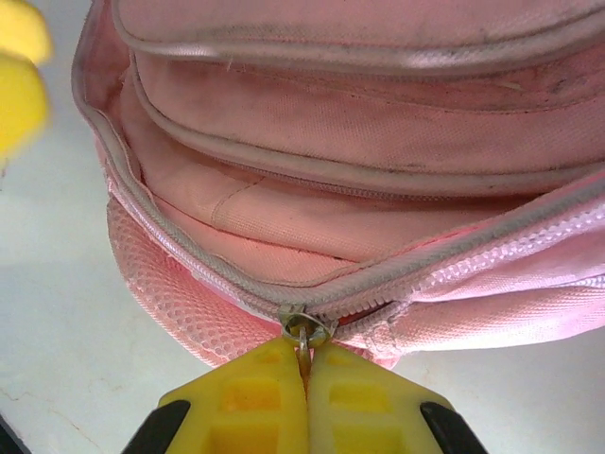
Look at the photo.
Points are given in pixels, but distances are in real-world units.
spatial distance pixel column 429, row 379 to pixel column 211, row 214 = 13.1 cm
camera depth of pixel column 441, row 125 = 10.7 cm
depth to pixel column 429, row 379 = 17.9 cm
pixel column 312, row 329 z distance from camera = 9.2 cm
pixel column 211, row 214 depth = 13.2 cm
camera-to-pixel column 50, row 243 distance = 30.3 cm
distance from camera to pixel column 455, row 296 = 9.9 cm
